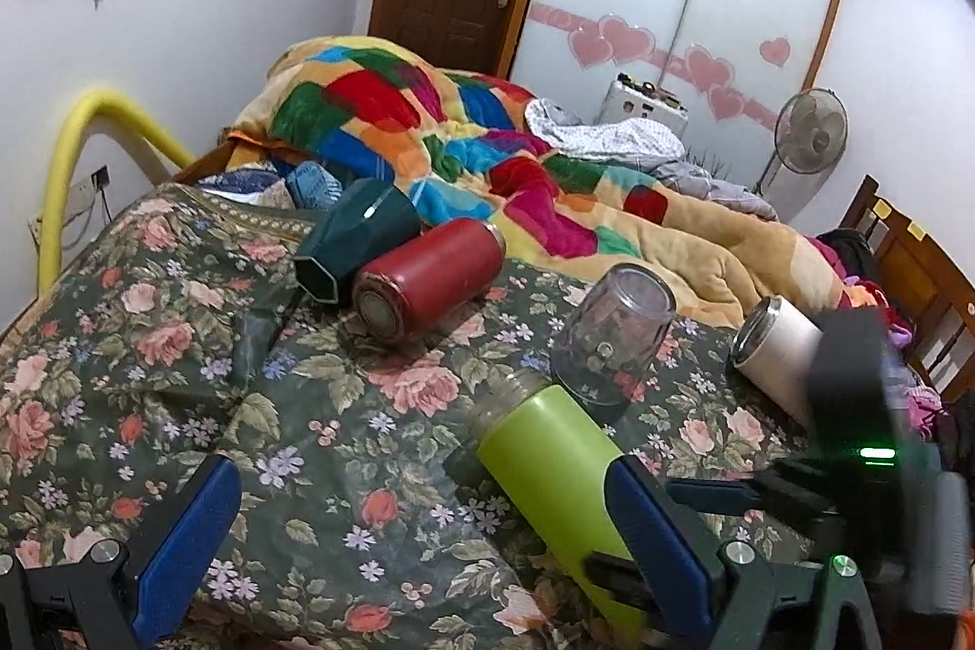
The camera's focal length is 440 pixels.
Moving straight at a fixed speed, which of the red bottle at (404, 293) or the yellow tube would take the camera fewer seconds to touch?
the red bottle
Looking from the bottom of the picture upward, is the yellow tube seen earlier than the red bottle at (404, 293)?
no
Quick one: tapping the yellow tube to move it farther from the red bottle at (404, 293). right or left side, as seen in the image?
right
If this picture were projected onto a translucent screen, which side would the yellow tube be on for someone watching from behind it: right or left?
right
